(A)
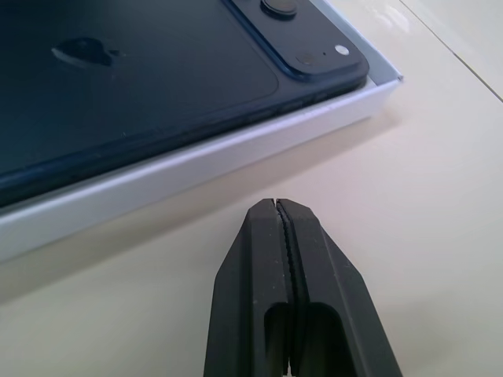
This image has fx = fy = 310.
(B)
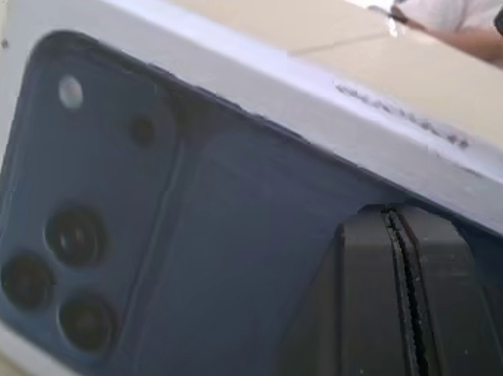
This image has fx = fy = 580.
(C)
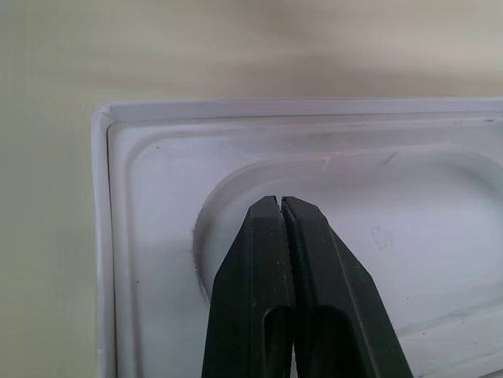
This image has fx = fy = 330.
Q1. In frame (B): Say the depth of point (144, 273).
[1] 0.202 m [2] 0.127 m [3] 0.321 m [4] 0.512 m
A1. 2

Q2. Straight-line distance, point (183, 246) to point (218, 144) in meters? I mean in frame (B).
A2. 0.023 m.

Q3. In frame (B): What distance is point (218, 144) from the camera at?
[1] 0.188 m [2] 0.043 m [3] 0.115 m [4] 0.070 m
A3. 3

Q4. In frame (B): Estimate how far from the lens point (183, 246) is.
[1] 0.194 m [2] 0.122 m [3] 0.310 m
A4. 2

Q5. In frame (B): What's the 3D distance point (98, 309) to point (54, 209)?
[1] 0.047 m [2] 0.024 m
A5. 2

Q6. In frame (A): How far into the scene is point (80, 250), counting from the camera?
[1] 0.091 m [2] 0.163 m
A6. 1

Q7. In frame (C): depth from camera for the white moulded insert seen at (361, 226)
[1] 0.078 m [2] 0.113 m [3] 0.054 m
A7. 2

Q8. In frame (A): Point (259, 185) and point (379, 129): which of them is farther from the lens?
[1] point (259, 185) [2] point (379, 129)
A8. 2

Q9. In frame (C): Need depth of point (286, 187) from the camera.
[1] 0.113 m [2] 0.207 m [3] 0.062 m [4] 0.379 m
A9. 1

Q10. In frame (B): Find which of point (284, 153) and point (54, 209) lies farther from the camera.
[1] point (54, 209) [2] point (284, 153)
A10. 1

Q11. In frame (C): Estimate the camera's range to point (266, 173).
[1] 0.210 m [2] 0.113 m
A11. 2

